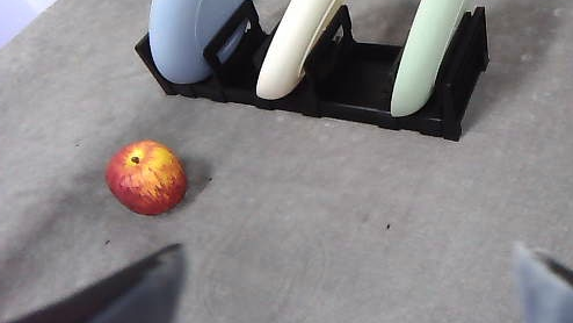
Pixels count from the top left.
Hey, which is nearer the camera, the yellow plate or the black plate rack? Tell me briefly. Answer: The closer one is the yellow plate.
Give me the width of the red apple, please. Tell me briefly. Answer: I'd put it at 80mm.
